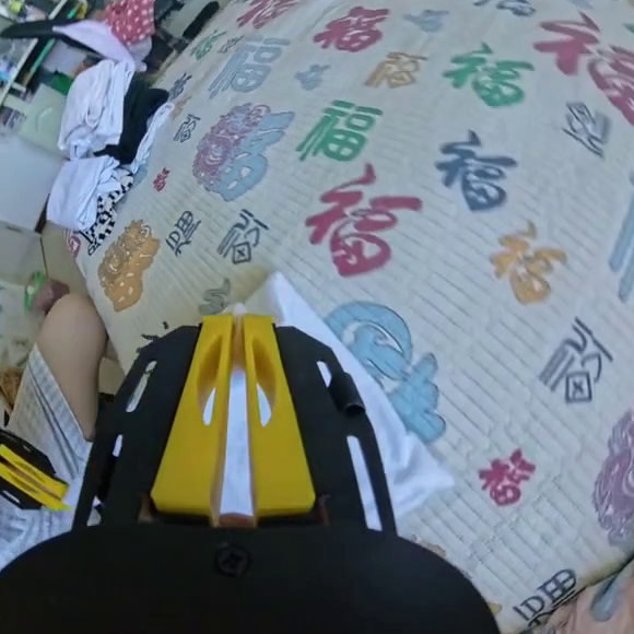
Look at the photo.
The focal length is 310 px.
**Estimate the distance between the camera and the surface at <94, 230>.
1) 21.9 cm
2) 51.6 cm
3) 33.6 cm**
2) 51.6 cm

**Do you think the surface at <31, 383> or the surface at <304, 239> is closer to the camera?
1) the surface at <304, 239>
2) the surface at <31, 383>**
1) the surface at <304, 239>

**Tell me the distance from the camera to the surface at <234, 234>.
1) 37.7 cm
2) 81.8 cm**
1) 37.7 cm

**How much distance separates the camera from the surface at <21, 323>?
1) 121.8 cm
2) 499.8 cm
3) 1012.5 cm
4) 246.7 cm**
1) 121.8 cm

